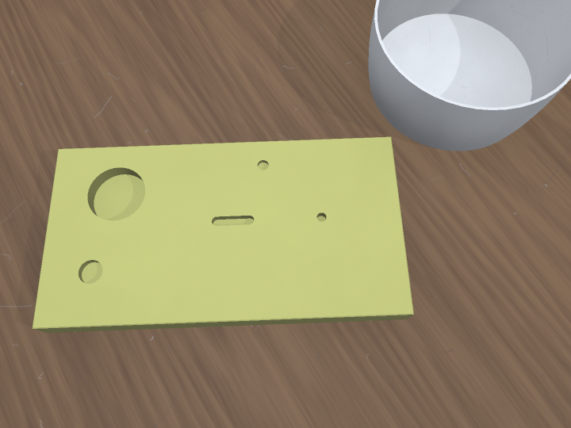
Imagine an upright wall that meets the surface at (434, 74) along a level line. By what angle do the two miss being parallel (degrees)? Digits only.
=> 90
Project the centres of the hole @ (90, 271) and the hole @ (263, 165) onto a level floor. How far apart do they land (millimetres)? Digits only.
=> 111
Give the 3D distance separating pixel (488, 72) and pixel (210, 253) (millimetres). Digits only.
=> 216
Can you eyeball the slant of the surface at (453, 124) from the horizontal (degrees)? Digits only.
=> 87
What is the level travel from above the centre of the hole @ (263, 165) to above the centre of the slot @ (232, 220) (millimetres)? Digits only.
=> 38
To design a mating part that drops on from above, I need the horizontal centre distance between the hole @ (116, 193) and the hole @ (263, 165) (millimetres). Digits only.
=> 85
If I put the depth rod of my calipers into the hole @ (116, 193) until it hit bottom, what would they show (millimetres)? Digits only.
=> 9
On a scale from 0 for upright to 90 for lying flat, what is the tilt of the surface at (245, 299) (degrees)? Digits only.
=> 90
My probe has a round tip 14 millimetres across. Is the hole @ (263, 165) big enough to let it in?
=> No.
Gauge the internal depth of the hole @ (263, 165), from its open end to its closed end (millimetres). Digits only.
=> 3
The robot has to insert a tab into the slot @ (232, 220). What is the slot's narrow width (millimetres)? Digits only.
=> 5
